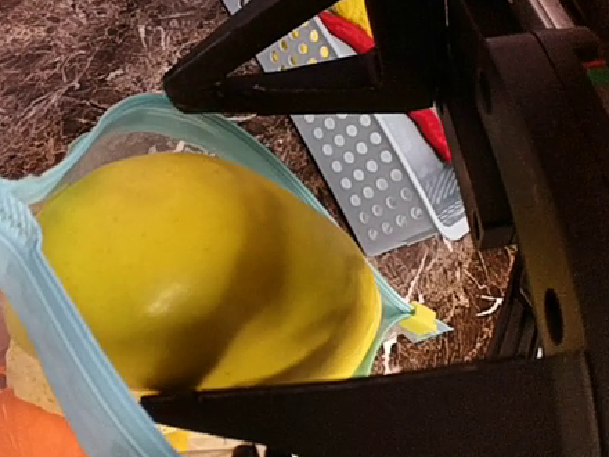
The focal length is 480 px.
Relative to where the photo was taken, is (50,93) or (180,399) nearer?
(180,399)

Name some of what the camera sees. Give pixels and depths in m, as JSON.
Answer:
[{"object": "big yellow fruit", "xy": [222, 279], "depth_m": 0.088}]

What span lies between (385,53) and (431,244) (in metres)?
0.34

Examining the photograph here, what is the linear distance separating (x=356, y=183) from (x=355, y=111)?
0.21 metres

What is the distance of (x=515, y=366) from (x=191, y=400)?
54mm

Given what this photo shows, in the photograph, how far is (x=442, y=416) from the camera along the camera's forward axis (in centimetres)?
5.5

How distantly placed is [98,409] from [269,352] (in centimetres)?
3.9

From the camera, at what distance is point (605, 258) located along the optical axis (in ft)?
0.17

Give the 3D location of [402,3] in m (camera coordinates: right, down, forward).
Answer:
(0.026, -0.056, 0.108)

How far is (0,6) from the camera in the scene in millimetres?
266

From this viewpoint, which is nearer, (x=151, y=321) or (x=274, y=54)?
(x=151, y=321)

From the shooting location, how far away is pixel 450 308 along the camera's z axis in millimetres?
426

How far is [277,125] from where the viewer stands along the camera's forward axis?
37.6cm

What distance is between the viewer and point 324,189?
382mm

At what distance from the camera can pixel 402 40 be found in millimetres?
119

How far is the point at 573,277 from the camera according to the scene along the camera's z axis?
0.171 ft

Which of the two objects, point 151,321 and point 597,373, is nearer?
point 597,373

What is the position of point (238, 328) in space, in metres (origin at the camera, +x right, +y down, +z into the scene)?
(-0.013, 0.020, 0.093)
